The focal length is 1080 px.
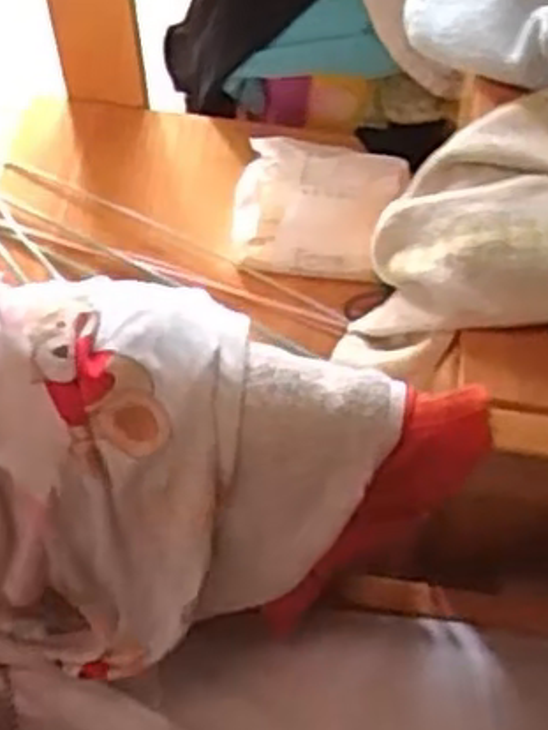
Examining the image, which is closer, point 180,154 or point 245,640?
point 245,640

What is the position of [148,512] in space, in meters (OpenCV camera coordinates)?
(-0.057, 0.066, 0.517)

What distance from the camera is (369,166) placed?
860 mm

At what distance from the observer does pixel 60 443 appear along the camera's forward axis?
1.598 ft

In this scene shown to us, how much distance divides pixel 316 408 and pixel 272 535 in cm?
8.7

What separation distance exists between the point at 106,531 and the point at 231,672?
0.176 m

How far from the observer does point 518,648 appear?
2.256 feet

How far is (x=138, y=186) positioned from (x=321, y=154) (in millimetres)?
204

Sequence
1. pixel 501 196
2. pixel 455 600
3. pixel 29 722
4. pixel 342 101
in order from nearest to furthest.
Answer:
1. pixel 501 196
2. pixel 29 722
3. pixel 455 600
4. pixel 342 101

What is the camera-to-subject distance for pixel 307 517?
0.526 metres

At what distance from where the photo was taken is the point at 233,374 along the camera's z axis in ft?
1.595

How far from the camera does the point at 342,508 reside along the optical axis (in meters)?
0.517

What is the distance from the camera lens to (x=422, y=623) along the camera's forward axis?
0.698m

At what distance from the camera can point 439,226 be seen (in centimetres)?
57.0

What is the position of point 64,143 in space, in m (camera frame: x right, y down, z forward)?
(-0.187, -0.197, 0.953)

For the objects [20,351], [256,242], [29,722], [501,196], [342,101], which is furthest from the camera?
[342,101]

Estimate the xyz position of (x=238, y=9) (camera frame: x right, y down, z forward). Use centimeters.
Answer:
(-3.1, -30.7, 90.5)

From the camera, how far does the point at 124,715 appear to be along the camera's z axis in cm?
64.4

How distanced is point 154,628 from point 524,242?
0.272 meters

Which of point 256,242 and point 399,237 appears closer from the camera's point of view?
point 399,237

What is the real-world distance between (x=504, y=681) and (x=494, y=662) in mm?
12

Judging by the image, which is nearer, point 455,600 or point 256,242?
point 455,600

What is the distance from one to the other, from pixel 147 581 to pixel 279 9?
0.527 metres
